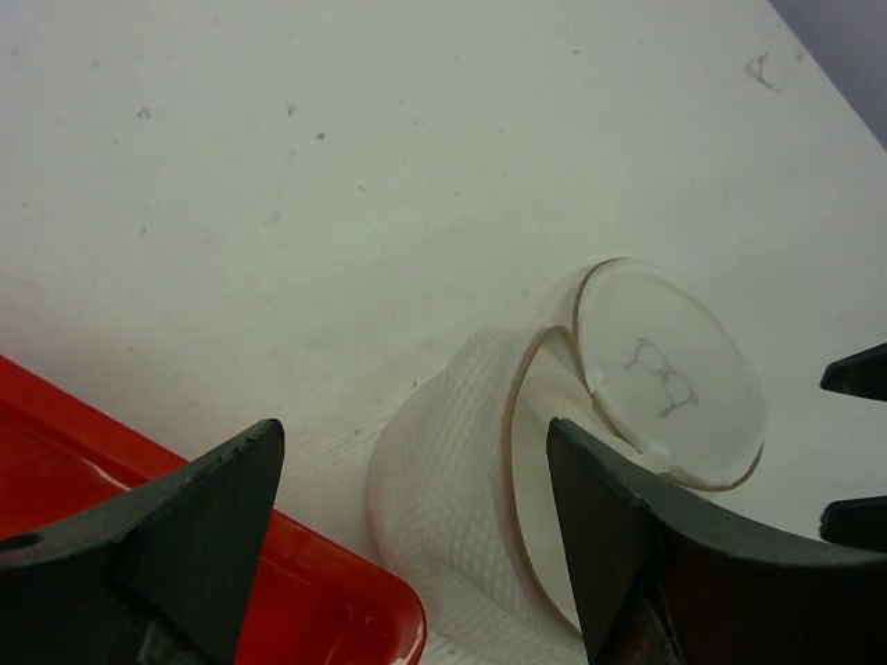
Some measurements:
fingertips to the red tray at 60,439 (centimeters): 15.2
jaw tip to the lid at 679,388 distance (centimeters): 27.0
